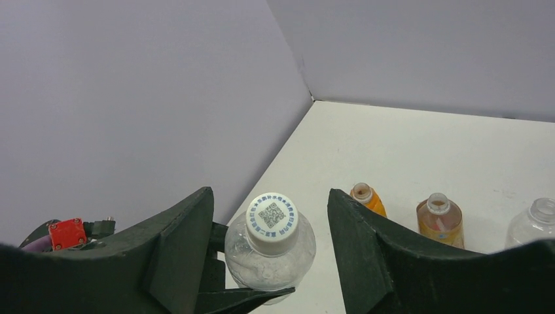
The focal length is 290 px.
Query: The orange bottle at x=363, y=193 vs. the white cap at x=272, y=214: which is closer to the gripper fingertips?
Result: The white cap
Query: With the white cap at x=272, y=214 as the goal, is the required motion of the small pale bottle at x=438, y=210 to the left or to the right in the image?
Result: Left
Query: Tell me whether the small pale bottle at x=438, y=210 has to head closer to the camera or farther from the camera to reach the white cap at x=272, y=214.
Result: Closer
